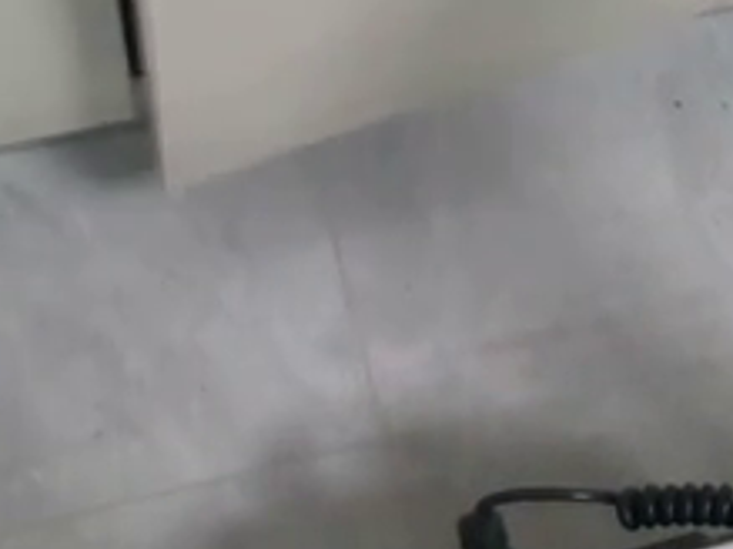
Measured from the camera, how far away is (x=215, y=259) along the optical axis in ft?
2.57

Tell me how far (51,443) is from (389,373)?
0.24 metres

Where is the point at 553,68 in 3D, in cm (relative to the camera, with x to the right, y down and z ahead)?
(14.1, -15.5, 87.7)

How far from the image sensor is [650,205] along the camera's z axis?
0.85m

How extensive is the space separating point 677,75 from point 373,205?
0.27 meters

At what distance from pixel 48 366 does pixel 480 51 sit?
366 mm

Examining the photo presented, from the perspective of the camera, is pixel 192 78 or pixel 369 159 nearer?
pixel 192 78

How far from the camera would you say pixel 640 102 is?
34.65 inches

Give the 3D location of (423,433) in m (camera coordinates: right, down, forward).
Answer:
(0.038, 0.113, 0.766)

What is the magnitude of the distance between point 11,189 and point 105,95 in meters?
0.15

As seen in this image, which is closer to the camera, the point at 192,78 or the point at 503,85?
the point at 192,78

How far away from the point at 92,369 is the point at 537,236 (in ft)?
1.11

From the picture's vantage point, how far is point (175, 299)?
76.9 centimetres

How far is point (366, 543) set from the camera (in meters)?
0.73

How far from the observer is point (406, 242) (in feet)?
2.66

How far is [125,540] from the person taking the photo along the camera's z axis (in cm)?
71.1

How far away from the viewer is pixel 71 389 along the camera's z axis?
738mm

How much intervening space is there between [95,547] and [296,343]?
198mm

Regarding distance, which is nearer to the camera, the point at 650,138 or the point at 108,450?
the point at 108,450

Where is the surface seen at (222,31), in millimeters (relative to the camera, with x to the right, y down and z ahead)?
(-83, -135, 639)

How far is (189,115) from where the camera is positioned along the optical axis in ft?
2.30
